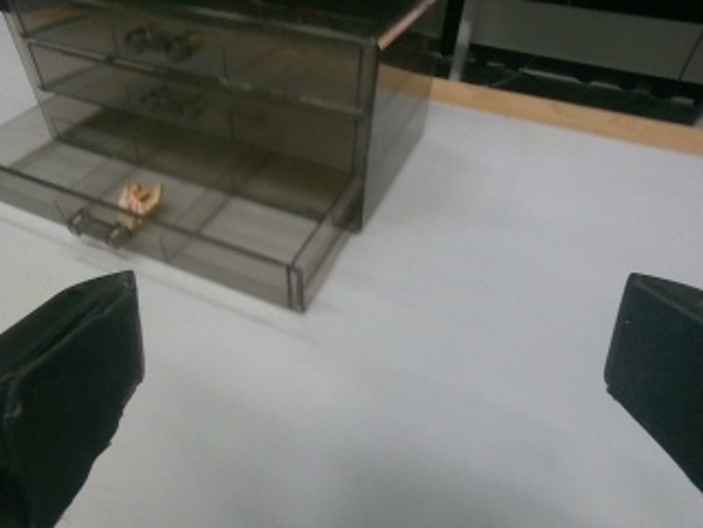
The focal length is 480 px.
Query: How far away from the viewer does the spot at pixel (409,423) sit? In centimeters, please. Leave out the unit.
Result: 19.1
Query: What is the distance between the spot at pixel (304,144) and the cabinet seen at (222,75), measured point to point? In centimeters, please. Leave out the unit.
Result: 5.4
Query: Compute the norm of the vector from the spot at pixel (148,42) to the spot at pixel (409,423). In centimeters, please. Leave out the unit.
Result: 22.8
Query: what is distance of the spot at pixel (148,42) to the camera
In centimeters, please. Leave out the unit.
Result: 24.4
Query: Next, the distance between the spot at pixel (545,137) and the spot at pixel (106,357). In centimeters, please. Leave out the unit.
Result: 36.4
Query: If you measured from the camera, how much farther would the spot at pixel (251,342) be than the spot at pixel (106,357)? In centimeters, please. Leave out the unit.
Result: 14.3
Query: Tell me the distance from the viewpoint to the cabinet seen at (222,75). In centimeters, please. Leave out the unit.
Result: 24.0
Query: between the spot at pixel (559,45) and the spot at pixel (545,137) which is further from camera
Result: spot at pixel (559,45)
